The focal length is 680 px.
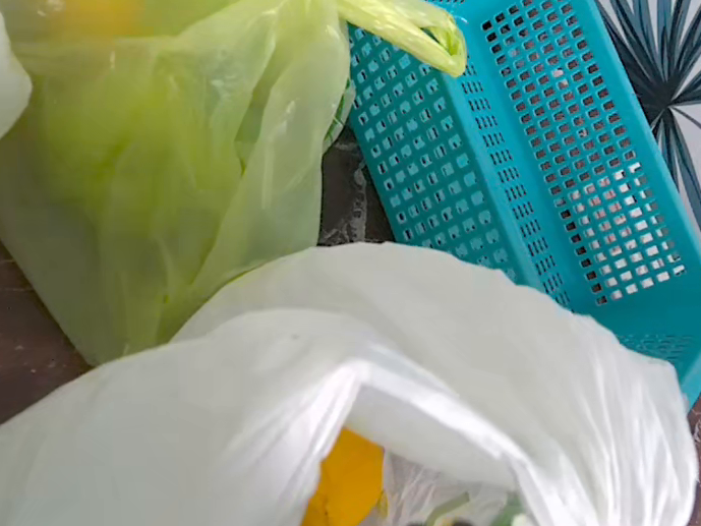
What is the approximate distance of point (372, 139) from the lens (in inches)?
16.74

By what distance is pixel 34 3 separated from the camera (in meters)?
0.252

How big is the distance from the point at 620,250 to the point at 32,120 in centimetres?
45.1

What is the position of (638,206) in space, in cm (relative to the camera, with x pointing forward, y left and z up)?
(53.7, -23.9, 4.5)

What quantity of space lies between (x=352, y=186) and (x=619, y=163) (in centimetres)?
24.6

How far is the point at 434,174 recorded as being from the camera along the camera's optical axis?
391 millimetres

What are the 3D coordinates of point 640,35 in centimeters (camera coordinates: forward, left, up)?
(78.7, -36.4, 26.6)

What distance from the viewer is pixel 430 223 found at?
40.4cm

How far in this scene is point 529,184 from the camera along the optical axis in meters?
0.572

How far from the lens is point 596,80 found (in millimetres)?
536

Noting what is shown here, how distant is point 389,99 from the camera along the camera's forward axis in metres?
0.405

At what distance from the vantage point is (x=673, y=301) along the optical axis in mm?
529

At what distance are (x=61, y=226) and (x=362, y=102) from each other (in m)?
0.200

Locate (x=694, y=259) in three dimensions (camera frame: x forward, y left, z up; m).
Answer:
(0.520, -0.276, 0.003)

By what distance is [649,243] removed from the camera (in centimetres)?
53.8

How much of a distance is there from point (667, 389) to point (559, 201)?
42.7 cm

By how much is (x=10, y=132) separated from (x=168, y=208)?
0.221 feet
